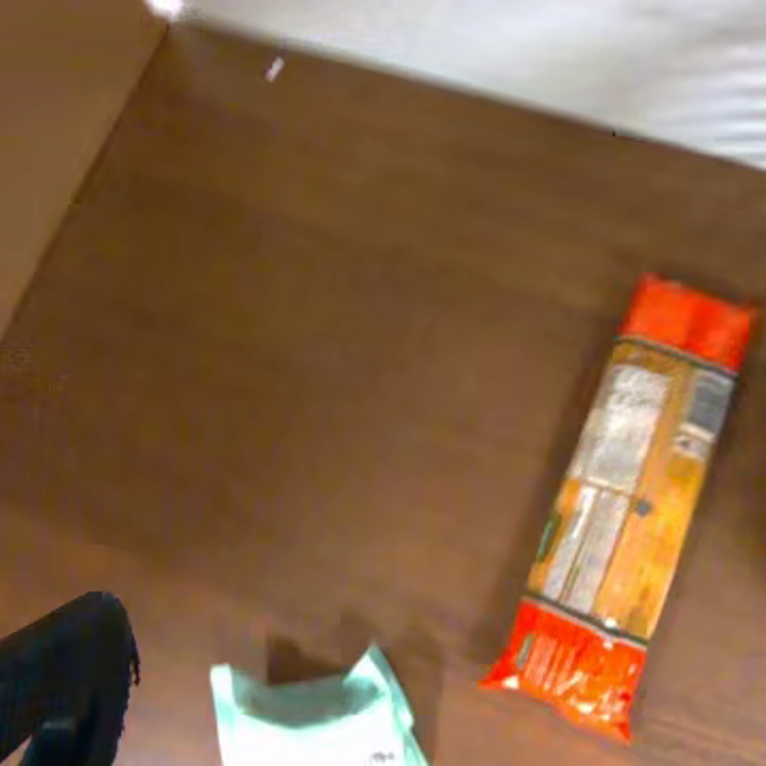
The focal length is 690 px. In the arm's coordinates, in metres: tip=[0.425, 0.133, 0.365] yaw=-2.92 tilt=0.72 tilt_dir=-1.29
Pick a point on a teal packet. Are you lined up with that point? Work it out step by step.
Teal packet: at (337, 720)
Where the gripper would land if lowered straight down: (502, 584)
Error right in the picture ≈ -0.096 m
Error up in the picture ≈ -0.078 m
Picture right, in the arm's axes = (cos(yaw), sin(yaw)) = (cos(-2.92), sin(-2.92)) = (-0.976, -0.220)
Picture up, in the arm's axes = (-sin(yaw), cos(yaw)) = (0.220, -0.976)
Move = error right × picture right + error up × picture up = -0.096 × (-0.976, -0.220) + (-0.078) × (0.220, -0.976) = (0.077, 0.097) m
New position = tip + move = (0.425, 0.133) + (0.077, 0.097) = (0.502, 0.230) m
Distance to move = √(0.077² + 0.097²) = 0.124 m
Lined up (within 0.02 m)? 0.124 ≥ 0.02, so no
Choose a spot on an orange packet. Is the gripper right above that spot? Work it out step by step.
Orange packet: at (573, 658)
Where the gripper would land if lowered straight down: (502, 584)
Error right in the picture ≈ 0.043 m
Error up in the picture ≈ -0.041 m
Picture right, in the arm's axes = (cos(yaw), sin(yaw)) = (cos(-2.92), sin(-2.92)) = (-0.976, -0.220)
Picture up, in the arm's axes = (-sin(yaw), cos(yaw)) = (0.220, -0.976)
Move = error right × picture right + error up × picture up = 0.043 × (-0.976, -0.220) + (-0.041) × (0.220, -0.976) = (-0.051, 0.031) m
New position = tip + move = (0.425, 0.133) + (-0.051, 0.031) = (0.374, 0.164) m
Distance to move = √((-0.051)² + 0.031²) = 0.060 m
Lined up (within 0.02 m)? 0.060 ≥ 0.02, so no
